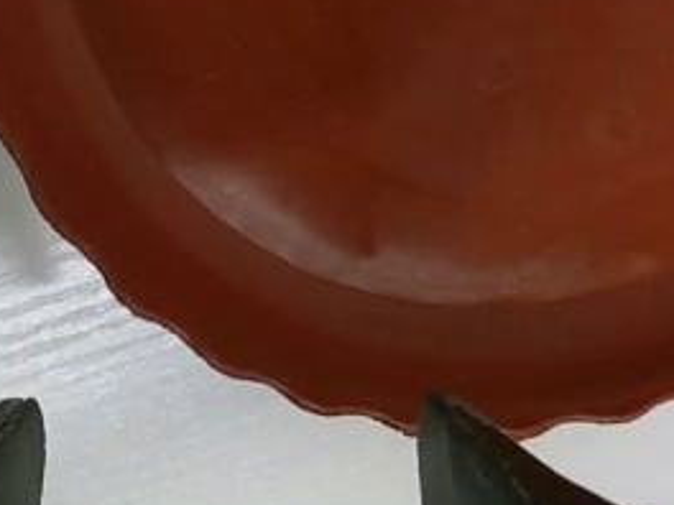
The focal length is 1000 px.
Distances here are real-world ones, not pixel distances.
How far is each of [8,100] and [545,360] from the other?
99 mm

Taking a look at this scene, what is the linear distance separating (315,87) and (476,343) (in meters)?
0.06

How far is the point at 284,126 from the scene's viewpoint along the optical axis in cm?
14.9

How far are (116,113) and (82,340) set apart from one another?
0.05m

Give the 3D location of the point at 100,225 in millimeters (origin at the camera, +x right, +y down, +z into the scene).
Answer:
(-34, -4, 140)

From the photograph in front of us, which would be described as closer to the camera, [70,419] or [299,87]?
[299,87]

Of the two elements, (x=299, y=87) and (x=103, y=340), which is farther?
(x=103, y=340)

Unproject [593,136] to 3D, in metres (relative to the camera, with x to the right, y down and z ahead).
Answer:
(0.039, -0.018, 0.161)

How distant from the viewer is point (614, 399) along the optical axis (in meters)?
0.17

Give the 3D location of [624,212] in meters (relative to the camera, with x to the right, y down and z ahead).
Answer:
(0.046, -0.006, 0.169)

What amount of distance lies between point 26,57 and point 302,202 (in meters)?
0.05

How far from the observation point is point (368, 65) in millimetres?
147

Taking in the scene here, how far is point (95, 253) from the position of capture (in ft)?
0.46

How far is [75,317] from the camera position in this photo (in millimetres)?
165

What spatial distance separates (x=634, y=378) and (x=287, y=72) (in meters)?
0.08

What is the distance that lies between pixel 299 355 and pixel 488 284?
0.110 feet

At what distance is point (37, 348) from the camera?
166 mm

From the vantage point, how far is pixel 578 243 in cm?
16.9

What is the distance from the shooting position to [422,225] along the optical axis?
16.2 cm

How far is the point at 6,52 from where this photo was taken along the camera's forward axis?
12.5cm
